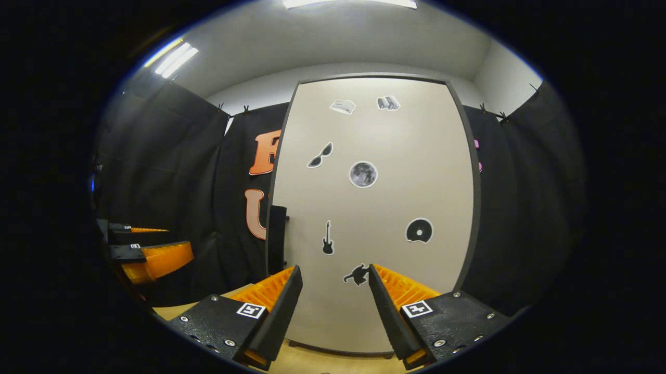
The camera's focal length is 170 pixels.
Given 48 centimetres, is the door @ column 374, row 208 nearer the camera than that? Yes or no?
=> Yes.
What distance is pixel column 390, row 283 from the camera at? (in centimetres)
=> About 10.5 centimetres.
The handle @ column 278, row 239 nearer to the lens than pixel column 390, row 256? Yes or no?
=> No.
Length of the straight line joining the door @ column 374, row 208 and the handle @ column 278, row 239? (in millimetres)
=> About 199 millimetres.
